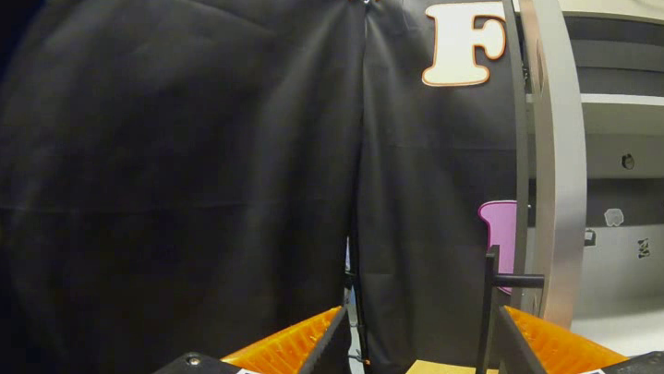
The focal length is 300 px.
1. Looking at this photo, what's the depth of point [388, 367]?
Approx. 0.732m
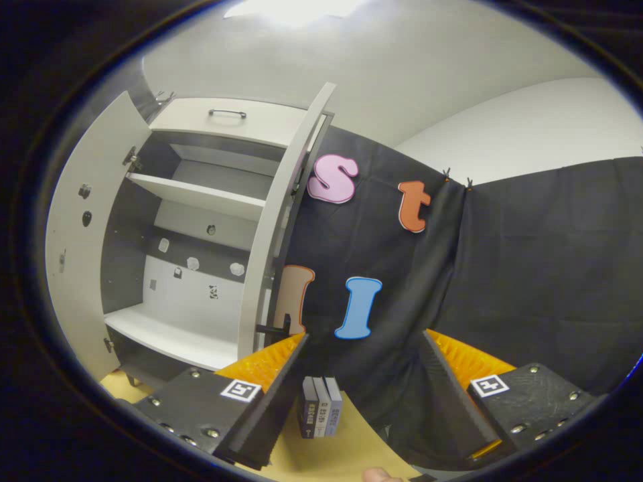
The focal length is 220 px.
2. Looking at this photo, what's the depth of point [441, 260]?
Approx. 0.767m
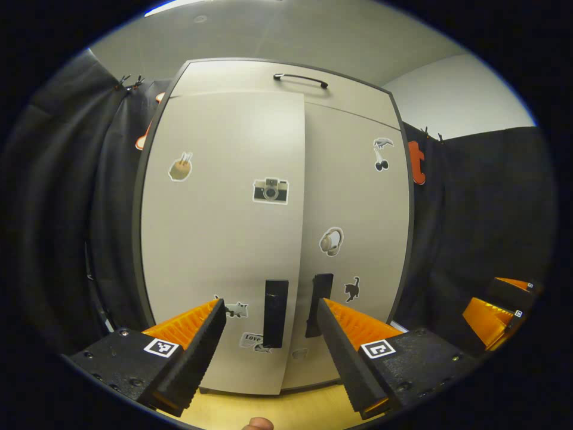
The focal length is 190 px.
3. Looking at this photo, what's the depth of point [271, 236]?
Approx. 0.217m
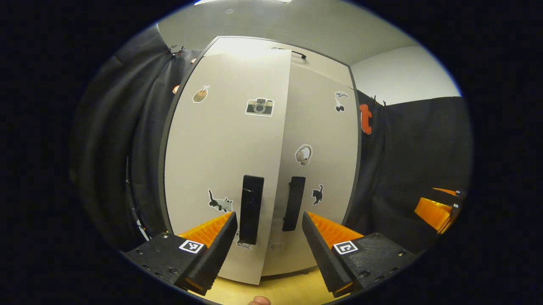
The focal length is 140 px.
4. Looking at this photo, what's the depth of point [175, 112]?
Approx. 0.196m
